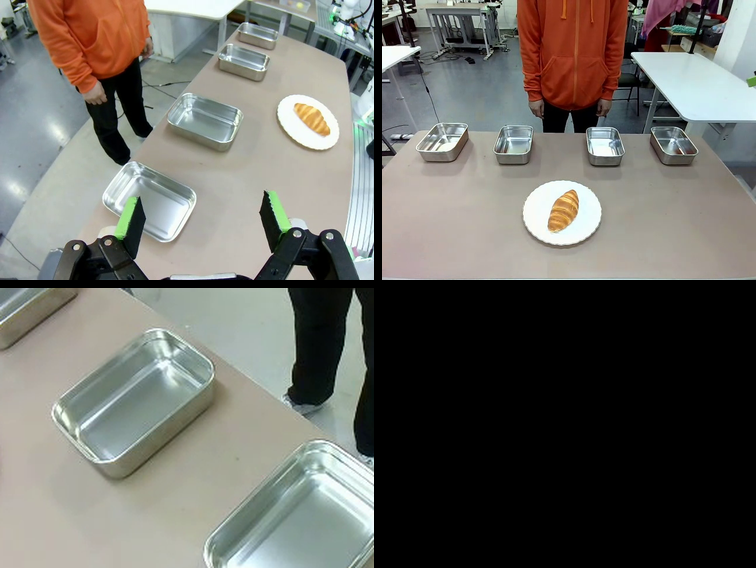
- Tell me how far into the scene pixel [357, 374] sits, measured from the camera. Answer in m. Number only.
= 1.713
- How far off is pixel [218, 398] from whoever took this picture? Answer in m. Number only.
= 0.614
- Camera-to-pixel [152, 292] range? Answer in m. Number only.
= 2.195
